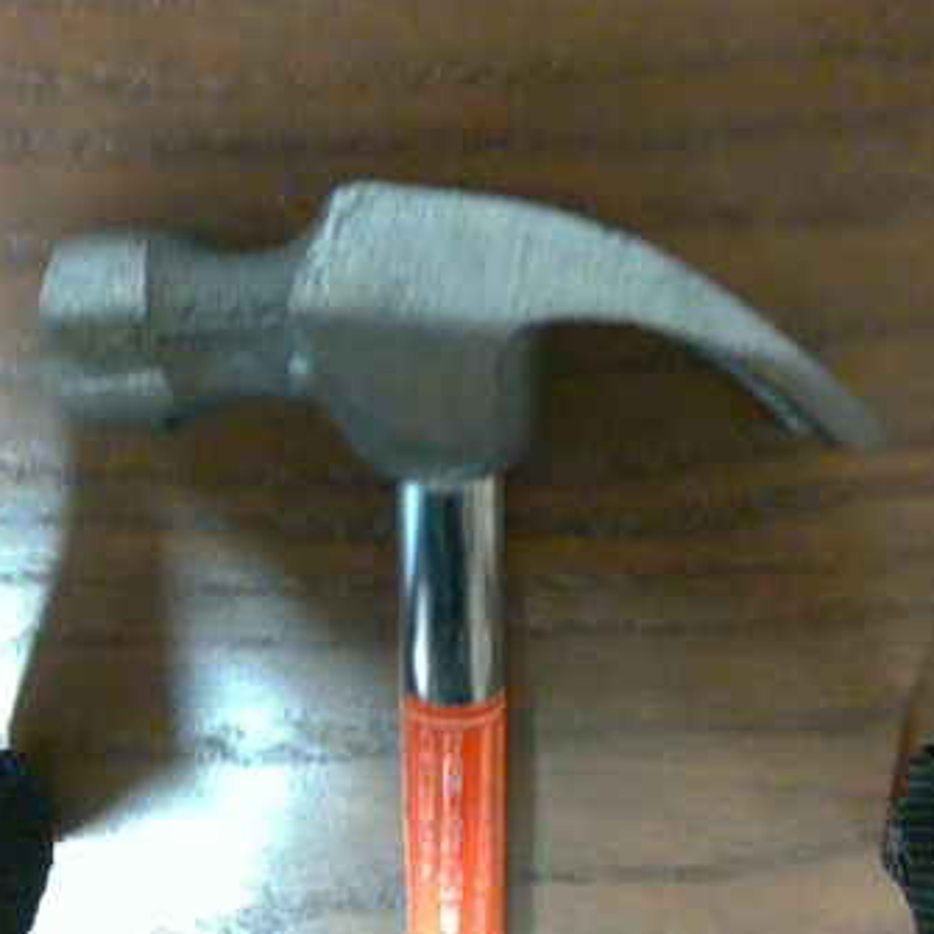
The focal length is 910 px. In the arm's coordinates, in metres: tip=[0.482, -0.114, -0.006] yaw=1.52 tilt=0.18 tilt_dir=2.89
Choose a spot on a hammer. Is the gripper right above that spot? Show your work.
Hammer: at (439, 327)
Spot straight below the gripper: (452, 824)
Gap right in the picture ≈ -0.002 m
Gap up in the picture ≈ 0.052 m
Picture right, in the arm's axes = (cos(yaw), sin(yaw)) = (cos(1.52), sin(1.52)) = (0.051, 0.999)
Picture up, in the arm's axes = (-sin(yaw), cos(yaw)) = (-0.999, 0.051)
Move = gap right × picture right + gap up × picture up = -0.002 × (0.051, 0.999) + 0.052 × (-0.999, 0.051) = (-0.052, 0.001) m
Target = tip + move = (0.482, -0.114) + (-0.052, 0.001) = (0.430, -0.113) m
Length of the move = √((-0.052)² + 0.001²) = 0.052 m
Lined up (within 0.02 m)? 0.052 ≥ 0.02, so no
